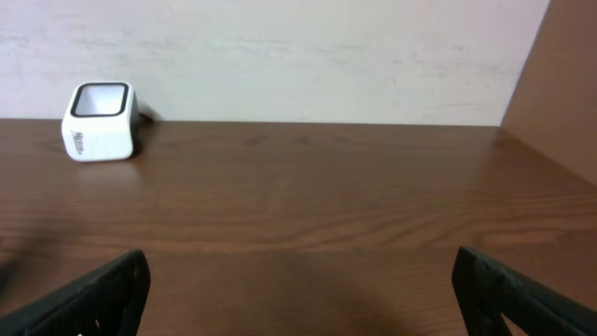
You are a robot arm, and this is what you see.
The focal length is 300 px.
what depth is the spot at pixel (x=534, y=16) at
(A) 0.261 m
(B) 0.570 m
(B) 0.570 m
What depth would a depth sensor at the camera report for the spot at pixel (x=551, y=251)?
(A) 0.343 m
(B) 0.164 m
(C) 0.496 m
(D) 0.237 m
(A) 0.343 m
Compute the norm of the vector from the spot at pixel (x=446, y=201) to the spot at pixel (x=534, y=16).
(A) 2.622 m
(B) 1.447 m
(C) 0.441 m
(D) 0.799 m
(C) 0.441 m
